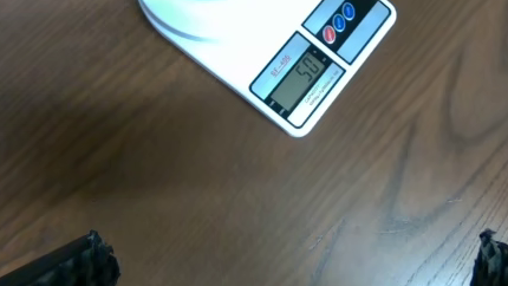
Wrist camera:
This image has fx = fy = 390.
Input: What's the lateral misalignment of the scale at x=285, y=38 relative to the jaws? Roughly is fine.
Output: left by 0.01 m
